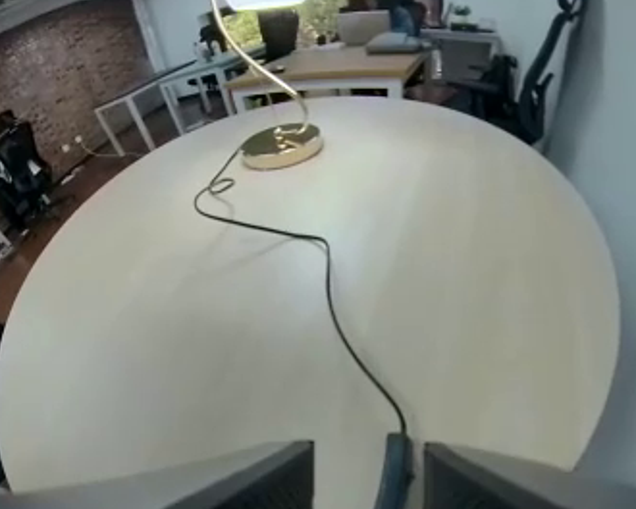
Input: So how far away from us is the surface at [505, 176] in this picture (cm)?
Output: 38.6 cm, roughly.
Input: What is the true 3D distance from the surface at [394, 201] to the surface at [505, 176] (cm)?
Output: Roughly 18.6 cm.
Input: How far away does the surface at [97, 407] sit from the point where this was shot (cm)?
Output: Roughly 23.9 cm.
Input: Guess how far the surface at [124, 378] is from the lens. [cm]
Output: Approximately 25.8 cm.
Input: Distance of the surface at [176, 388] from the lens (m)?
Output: I'd estimate 0.238 m.
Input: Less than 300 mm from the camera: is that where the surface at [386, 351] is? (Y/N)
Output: Y
